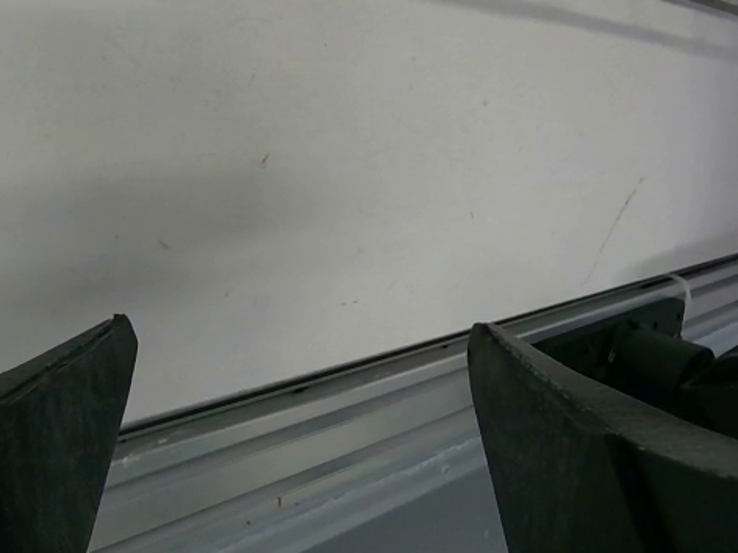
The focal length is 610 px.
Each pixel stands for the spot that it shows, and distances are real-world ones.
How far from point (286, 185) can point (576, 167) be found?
0.753 ft

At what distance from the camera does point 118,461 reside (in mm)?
258

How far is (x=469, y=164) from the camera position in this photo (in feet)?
1.163

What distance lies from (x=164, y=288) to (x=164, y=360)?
0.033 meters

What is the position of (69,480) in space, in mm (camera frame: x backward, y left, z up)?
(-111, 56, -38)

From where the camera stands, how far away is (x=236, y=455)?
29.7cm

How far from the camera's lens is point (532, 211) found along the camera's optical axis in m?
0.403

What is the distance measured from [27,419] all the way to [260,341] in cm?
19.8

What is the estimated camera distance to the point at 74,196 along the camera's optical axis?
0.222m

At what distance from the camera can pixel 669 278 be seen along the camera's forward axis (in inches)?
21.52

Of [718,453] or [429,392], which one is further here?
[429,392]

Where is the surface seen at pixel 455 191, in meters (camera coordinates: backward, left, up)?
(-0.353, -0.049, 0.049)

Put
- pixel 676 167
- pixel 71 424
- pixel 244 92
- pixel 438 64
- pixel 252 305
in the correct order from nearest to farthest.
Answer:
pixel 71 424 → pixel 244 92 → pixel 252 305 → pixel 438 64 → pixel 676 167

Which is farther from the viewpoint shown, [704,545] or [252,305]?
[252,305]

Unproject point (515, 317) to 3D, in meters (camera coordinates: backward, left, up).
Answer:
(-0.419, -0.097, -0.028)

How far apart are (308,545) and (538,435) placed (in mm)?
272

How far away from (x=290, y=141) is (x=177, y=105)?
0.182ft

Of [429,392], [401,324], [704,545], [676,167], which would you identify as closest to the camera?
[704,545]

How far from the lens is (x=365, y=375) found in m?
0.341

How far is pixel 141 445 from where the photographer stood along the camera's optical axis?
0.264 m

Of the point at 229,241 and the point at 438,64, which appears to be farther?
the point at 438,64

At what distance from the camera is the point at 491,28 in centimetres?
34.1

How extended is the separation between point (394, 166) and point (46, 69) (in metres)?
0.171
